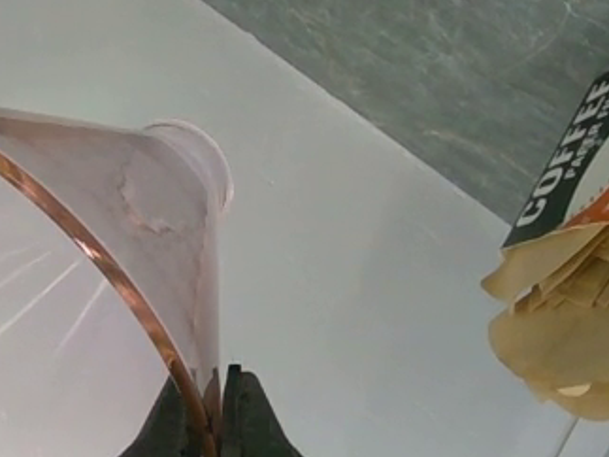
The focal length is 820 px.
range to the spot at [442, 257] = 84.0 centimetres.
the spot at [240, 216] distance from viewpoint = 78.0 centimetres.
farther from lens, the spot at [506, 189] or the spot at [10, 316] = The spot at [506, 189].
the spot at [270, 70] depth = 79.3 centimetres.
